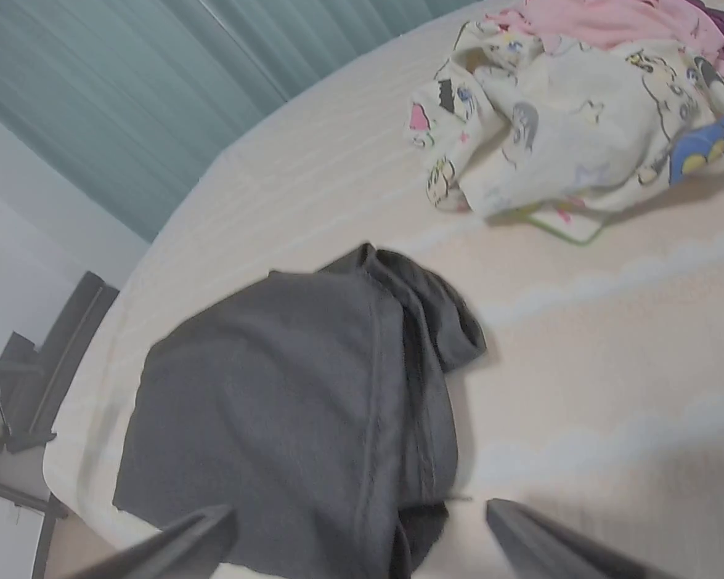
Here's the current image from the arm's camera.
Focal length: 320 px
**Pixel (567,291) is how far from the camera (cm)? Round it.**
15 centimetres

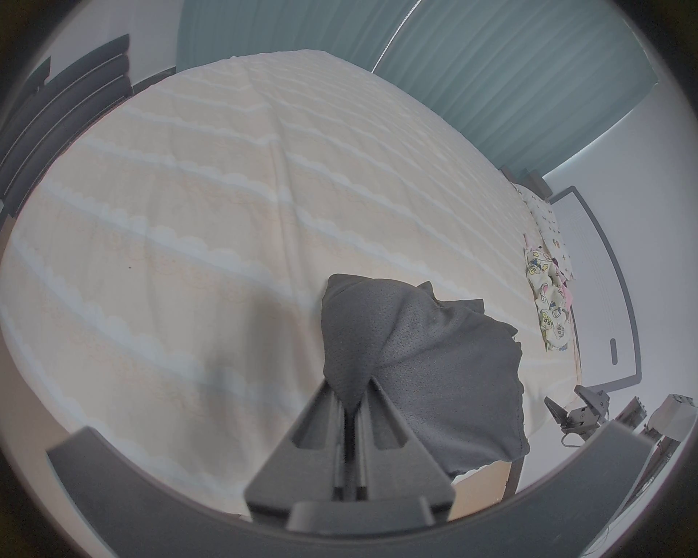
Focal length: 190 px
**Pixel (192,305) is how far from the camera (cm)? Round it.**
10 centimetres

